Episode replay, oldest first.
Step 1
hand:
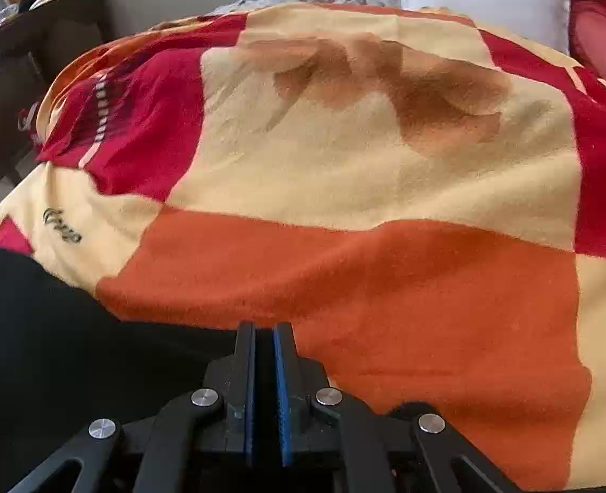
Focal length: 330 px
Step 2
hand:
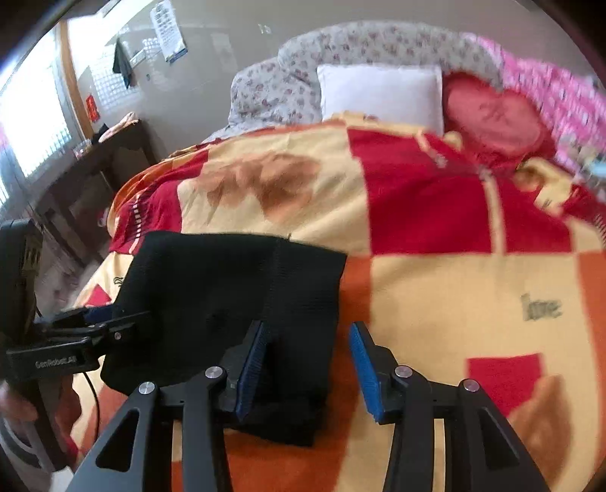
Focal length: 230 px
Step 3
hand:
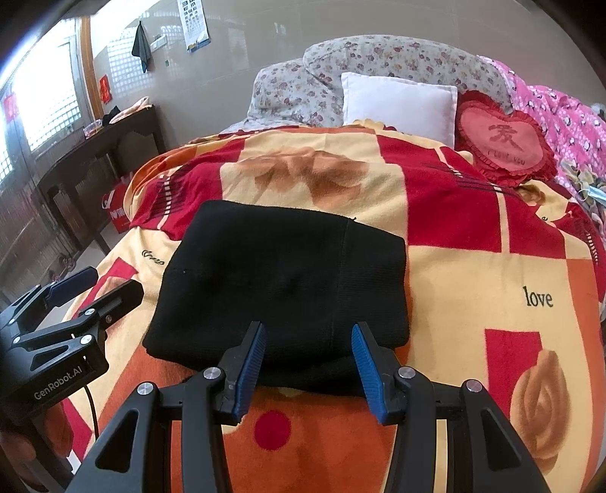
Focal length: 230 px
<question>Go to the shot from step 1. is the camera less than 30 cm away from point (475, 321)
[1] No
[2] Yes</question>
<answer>[2] Yes</answer>
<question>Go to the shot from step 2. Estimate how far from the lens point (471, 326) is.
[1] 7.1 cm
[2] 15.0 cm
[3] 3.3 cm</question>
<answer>[2] 15.0 cm</answer>
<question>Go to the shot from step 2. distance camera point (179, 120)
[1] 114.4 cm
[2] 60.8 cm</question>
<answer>[1] 114.4 cm</answer>
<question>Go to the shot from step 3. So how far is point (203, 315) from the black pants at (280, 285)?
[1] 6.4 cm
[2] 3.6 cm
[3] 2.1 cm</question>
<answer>[1] 6.4 cm</answer>
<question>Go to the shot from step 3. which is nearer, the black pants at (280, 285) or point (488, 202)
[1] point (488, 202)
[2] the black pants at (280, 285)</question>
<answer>[2] the black pants at (280, 285)</answer>
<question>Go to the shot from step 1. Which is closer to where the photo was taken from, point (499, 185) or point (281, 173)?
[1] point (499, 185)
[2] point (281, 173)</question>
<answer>[1] point (499, 185)</answer>
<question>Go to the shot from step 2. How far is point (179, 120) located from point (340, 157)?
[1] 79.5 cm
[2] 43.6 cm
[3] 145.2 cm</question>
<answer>[3] 145.2 cm</answer>
